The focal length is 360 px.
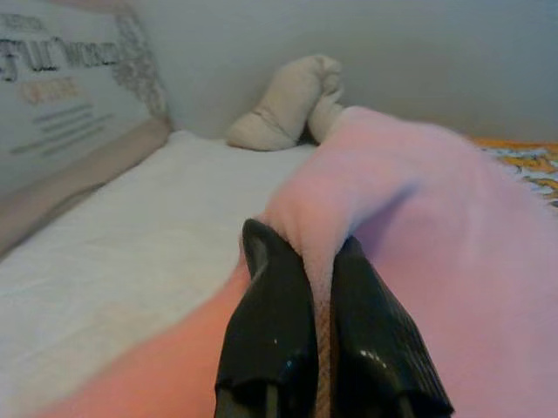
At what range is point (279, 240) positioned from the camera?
0.081 metres

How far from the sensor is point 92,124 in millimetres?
791

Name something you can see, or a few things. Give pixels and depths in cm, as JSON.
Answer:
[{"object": "printed cushion", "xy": [62, 97], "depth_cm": 70.5}, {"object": "pink cloth", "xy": [418, 226], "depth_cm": 11.4}]

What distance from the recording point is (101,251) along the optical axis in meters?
0.537

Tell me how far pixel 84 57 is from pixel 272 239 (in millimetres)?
936

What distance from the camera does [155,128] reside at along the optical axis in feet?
3.652

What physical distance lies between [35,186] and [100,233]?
138 millimetres

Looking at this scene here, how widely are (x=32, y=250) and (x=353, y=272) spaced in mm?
599

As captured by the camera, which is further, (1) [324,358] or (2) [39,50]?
(2) [39,50]

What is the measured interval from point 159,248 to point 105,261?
79 millimetres

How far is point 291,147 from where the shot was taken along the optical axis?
1176 millimetres

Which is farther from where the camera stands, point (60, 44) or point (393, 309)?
point (60, 44)

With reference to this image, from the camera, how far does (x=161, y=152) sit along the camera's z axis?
1.055 metres

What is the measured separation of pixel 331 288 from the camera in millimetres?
69

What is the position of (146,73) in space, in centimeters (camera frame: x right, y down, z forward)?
(-43.7, -44.0, 114.3)

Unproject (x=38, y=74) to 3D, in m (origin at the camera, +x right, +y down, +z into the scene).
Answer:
(-0.450, -0.250, 0.654)

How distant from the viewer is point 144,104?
42.01 inches

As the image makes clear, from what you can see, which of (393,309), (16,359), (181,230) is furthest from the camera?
(181,230)
